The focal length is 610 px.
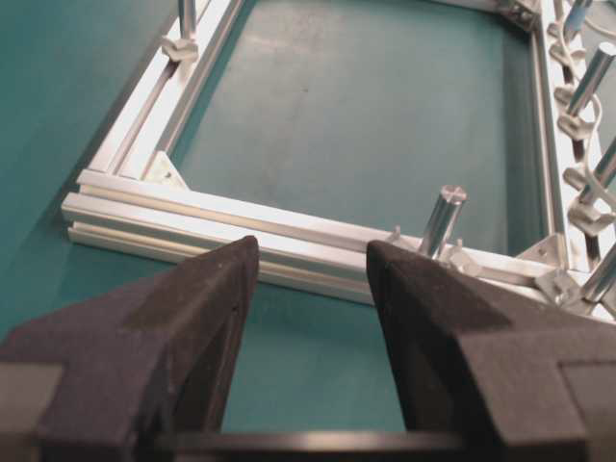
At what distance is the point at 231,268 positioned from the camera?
0.119 m

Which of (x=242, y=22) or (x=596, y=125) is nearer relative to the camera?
(x=596, y=125)

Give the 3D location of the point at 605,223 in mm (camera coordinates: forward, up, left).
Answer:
(350, 2, -177)

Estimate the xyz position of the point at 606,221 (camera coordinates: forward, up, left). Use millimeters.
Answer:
(351, 3, -178)

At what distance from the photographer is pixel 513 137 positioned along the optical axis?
0.437 metres

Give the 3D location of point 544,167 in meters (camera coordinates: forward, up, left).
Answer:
(0.400, 0.039, -0.162)

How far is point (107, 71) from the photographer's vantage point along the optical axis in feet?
1.444

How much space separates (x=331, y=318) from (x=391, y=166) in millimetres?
126

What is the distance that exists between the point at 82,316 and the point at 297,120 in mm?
354

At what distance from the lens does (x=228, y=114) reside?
423 mm

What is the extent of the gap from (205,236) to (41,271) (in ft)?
0.296

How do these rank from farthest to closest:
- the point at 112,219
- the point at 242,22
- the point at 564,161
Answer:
the point at 242,22 > the point at 564,161 > the point at 112,219

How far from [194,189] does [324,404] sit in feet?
0.511

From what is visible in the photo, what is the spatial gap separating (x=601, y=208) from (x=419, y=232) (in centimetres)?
10.6

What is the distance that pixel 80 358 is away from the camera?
0.240 feet

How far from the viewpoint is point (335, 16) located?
51.6 cm

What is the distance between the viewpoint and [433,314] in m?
0.089

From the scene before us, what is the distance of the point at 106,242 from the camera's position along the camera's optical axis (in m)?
0.334

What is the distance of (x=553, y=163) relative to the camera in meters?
0.392

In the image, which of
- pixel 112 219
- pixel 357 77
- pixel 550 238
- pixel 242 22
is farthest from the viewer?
pixel 242 22

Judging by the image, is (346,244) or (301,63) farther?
(301,63)

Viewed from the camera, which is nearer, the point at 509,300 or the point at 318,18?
the point at 509,300
